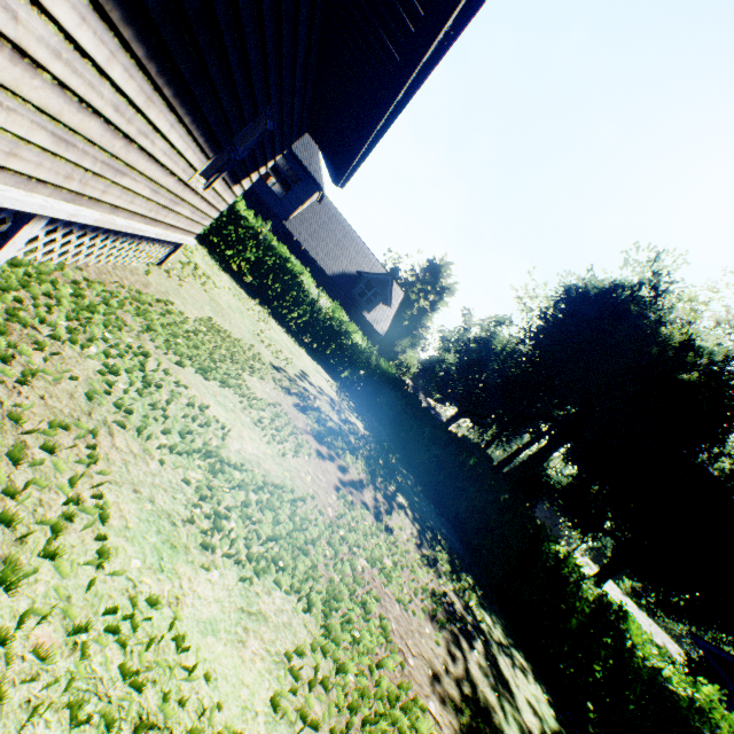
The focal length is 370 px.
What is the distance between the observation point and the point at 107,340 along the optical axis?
3854 millimetres

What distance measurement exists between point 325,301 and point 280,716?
51.1 ft

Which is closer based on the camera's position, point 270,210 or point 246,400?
point 246,400

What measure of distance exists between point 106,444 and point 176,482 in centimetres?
65

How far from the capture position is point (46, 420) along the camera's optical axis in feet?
8.63

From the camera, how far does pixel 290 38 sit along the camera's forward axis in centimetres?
409

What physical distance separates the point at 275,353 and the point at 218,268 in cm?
522

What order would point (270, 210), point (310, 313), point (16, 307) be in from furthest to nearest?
1. point (270, 210)
2. point (310, 313)
3. point (16, 307)

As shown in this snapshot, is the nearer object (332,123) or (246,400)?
(246,400)

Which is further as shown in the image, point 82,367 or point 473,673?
point 473,673

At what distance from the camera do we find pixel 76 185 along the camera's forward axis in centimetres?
331

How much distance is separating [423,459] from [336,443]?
884 centimetres

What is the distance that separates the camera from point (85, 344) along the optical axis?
345 cm

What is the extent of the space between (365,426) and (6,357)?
1162 cm

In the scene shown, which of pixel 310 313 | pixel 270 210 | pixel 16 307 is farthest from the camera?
pixel 270 210

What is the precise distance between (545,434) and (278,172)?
33.0 m

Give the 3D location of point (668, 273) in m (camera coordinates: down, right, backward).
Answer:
(-8.86, 28.53, -34.78)

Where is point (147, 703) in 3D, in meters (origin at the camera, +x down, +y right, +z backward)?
(1.73, -1.13, -1.89)

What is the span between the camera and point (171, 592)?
247 cm

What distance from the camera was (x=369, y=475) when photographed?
28.0 feet

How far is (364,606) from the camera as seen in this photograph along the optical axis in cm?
409

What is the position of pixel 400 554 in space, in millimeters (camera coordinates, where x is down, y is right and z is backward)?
(3183, 574, -6230)

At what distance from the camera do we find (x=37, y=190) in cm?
298
